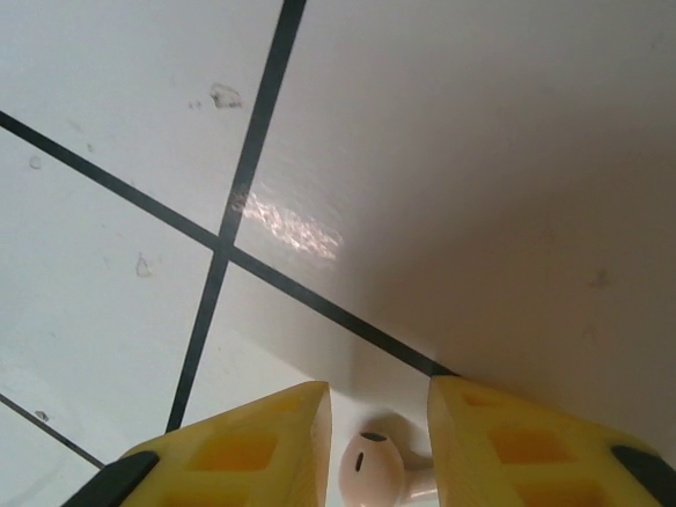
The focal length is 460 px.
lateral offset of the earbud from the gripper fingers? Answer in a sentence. The arm's lateral step to align the jaws with the earbud is 0.1 cm to the left.
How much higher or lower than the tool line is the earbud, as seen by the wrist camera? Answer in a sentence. In the eye-in-hand camera, the up/down gap between the gripper's aim and the earbud is 1.8 cm down.
